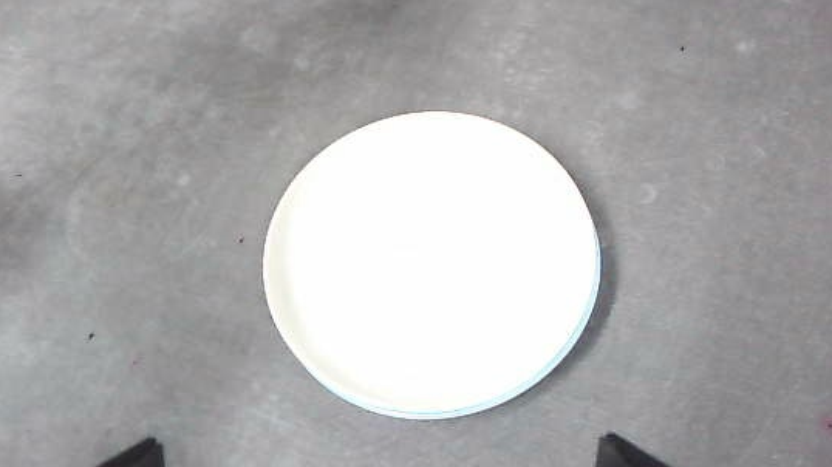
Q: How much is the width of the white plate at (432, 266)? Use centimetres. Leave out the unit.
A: 20.2
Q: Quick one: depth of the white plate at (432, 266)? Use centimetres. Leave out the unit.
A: 45.0
